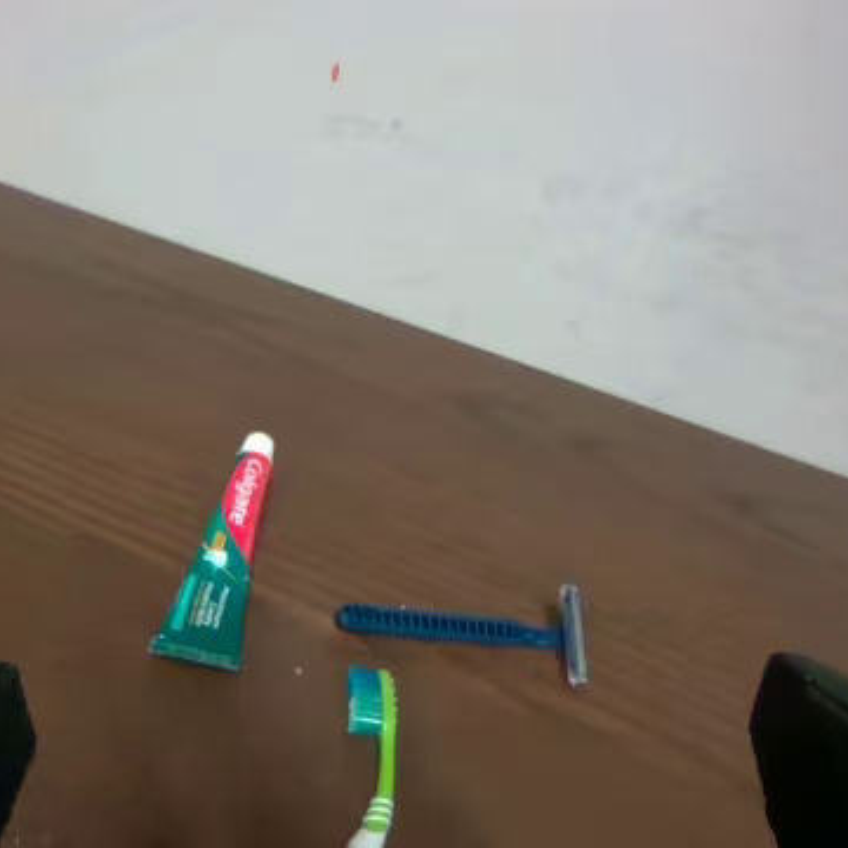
> what's the forward distance to the blue ribbed handle from the fingertips along the approach axis
A) 836 millimetres
B) 193 millimetres
C) 401 millimetres
B) 193 millimetres
> Left or right of the gripper: the toothpaste tube?
A) left
B) right
A) left
> How far is the toothpaste tube beyond where the jaws currently end, along the gripper axis?
A) 270 millimetres
B) 461 millimetres
C) 159 millimetres
C) 159 millimetres
> Is the blue ribbed handle rightward of where the gripper currently is?
A) No
B) Yes
B) Yes
